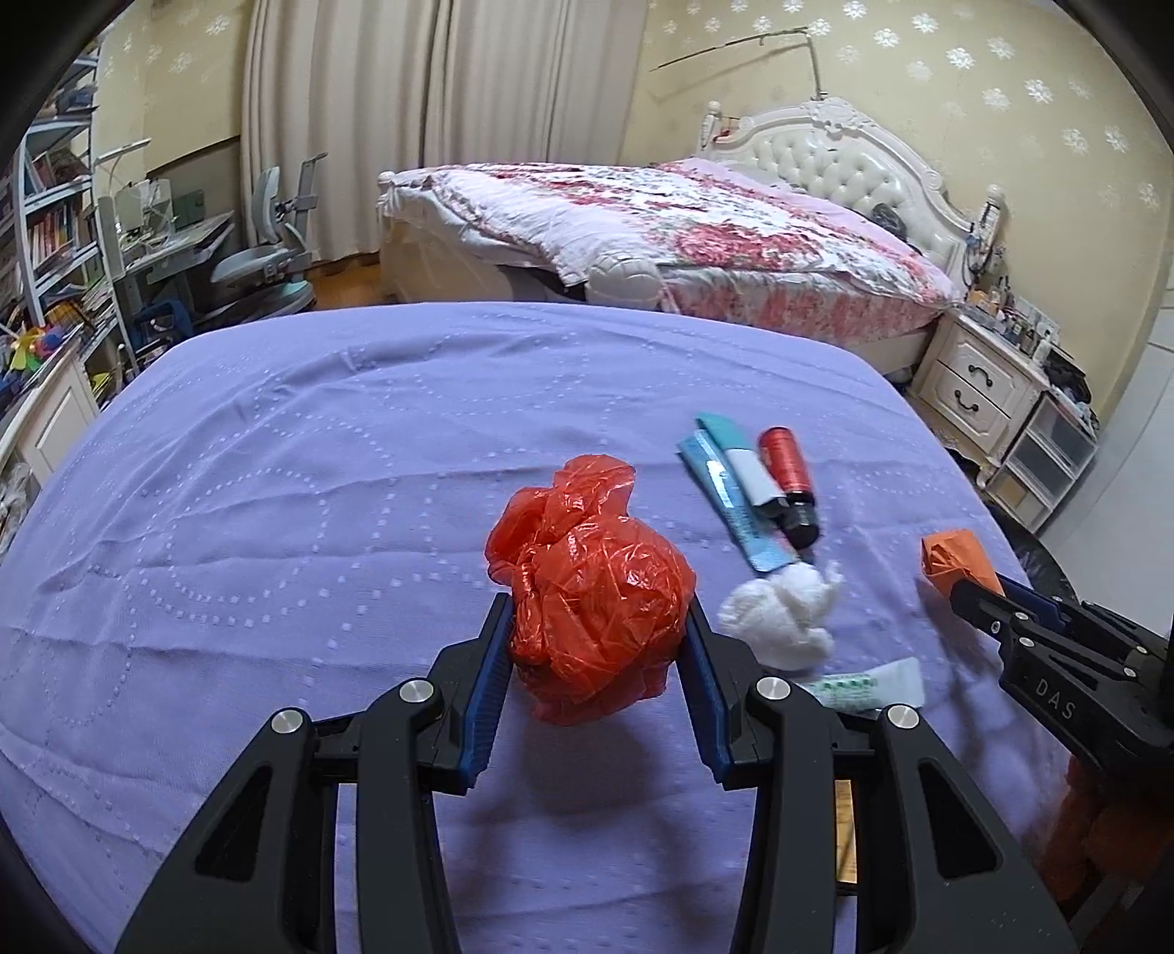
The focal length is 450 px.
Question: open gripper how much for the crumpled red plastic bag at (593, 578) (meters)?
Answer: Approx. 0.043 meters

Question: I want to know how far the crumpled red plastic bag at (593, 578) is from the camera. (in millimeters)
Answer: Approx. 103 millimeters

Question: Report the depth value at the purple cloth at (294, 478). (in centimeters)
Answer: Approx. 19.9 centimeters

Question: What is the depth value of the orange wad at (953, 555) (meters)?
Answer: Approx. 0.168 meters

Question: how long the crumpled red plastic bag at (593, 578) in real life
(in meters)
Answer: Approx. 0.062 meters

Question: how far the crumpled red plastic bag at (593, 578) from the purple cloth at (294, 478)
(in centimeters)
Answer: Approx. 18.7 centimeters

